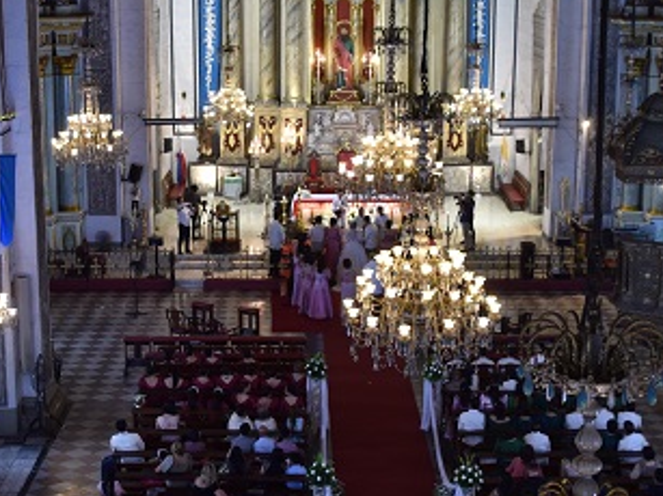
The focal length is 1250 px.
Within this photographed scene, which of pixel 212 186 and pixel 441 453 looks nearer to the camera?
pixel 441 453

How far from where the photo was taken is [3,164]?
1697 centimetres

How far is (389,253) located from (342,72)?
22545 mm

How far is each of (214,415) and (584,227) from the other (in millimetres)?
12096

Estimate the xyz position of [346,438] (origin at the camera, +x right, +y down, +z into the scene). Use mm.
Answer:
(228, 2878, 18922)

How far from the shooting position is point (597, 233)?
24.2ft

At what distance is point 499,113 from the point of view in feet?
115

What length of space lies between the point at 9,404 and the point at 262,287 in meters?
9.09

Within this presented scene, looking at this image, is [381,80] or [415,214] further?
[381,80]

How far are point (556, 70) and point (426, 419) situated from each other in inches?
532

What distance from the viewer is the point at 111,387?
71.2 ft

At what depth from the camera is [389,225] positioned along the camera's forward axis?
28.3 m

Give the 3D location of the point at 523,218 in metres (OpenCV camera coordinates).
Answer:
(5.11, -0.78, 33.25)

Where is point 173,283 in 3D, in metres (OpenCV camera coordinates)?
(-3.42, 0.77, 27.14)

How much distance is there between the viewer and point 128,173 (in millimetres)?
29582

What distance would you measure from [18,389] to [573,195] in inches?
603

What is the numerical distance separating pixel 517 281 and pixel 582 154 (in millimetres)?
3864

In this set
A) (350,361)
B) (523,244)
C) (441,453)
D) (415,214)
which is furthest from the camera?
(523,244)

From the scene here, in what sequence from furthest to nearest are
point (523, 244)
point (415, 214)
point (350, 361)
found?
point (523, 244) > point (350, 361) > point (415, 214)

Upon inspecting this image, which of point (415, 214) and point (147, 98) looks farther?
point (147, 98)

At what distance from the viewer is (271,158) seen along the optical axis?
35716 mm

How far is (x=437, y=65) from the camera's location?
1417 inches

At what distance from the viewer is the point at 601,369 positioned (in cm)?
808
